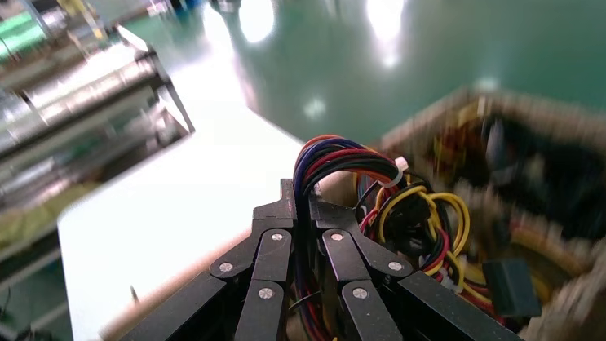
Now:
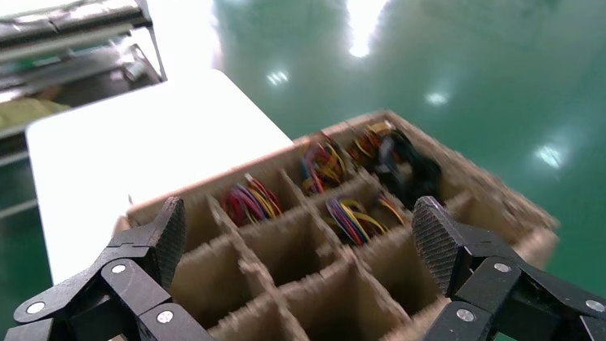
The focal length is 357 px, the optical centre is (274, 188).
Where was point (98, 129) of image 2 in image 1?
[126, 202]
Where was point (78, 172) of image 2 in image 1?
[108, 256]
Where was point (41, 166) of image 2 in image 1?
[71, 257]
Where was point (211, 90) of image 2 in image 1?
[239, 133]
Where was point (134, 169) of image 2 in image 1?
[166, 240]
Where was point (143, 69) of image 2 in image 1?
[175, 131]
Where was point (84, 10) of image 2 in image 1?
[103, 85]
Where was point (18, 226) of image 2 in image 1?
hidden
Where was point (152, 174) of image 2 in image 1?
[186, 242]
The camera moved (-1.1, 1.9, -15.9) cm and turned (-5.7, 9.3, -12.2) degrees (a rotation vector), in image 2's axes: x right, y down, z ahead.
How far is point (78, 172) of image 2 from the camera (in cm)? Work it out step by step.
Match in image 1: (108, 256)
Lens distortion: small
With the camera's turn undone = (108, 256) rotated by (5.7, -9.3, 12.2) degrees = (25, 179)
Disparity in x = 25 - 78 = -53 px
Pixels from centre = 25 - 274 = -249 px
Depth = (focal length × move right - pixels from centre × move ahead) / disparity = (357 × (-1.1) - (-249) × (-15.9)) / (-53) = (-392.7 - 3959.1) / (-53) = -4351.8 / (-53) = 82.1 cm
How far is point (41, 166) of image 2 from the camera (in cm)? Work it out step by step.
Match in image 1: (71, 257)
Lens distortion: small
With the camera's turn undone = (71, 257) rotated by (5.7, -9.3, 12.2) degrees = (-19, 171)
Disparity in x = -19 - 41 = -60 px
Pixels from centre = -19 - 274 = -293 px
Depth = (focal length × move right - pixels from centre × move ahead) / disparity = (357 × (-1.1) - (-293) × (-15.9)) / (-60) = (-392.7 - 4658.7) / (-60) = -5051.4 / (-60) = 84.2 cm
